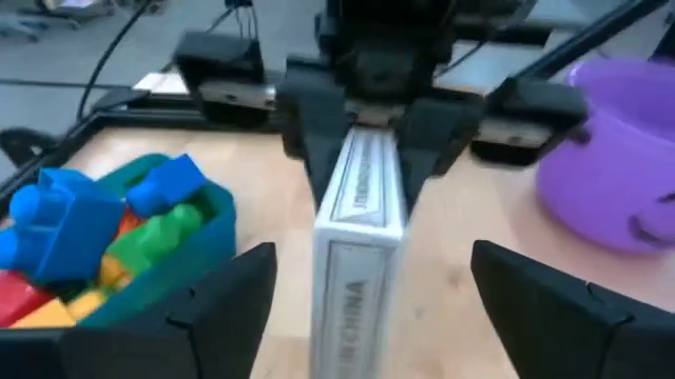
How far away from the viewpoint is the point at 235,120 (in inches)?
7.43

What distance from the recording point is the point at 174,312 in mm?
63

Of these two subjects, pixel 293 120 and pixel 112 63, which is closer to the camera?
pixel 293 120

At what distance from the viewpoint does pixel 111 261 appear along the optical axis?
25.9 cm

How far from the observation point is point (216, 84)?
0.530 ft

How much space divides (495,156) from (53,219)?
28.3cm

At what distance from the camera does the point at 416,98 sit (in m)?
0.160

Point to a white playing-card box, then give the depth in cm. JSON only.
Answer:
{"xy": [357, 226], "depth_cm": 7.5}

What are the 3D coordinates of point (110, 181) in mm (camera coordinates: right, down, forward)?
(-203, -10, 300)

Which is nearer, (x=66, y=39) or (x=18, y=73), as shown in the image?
(x=18, y=73)

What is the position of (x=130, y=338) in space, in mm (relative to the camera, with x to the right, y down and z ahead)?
(-28, 20, 45)

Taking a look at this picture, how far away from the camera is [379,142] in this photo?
0.137 meters

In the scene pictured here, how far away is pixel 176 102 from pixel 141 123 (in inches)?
2.26

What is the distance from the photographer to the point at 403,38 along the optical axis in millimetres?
153

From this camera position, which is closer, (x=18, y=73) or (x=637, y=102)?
(x=637, y=102)

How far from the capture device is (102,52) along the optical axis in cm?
288.6

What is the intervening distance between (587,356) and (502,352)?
0.228 m

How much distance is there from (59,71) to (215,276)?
11.299 ft
